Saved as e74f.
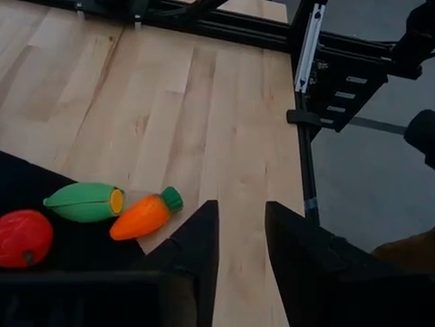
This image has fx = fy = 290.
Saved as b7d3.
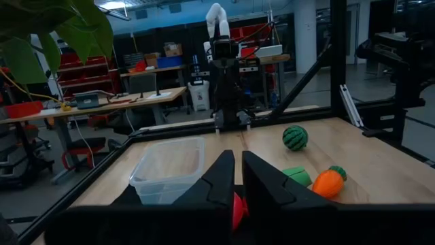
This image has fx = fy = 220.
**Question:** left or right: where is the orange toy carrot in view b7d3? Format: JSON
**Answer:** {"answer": "right"}

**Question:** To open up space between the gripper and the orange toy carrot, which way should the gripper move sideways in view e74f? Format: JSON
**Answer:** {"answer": "right"}

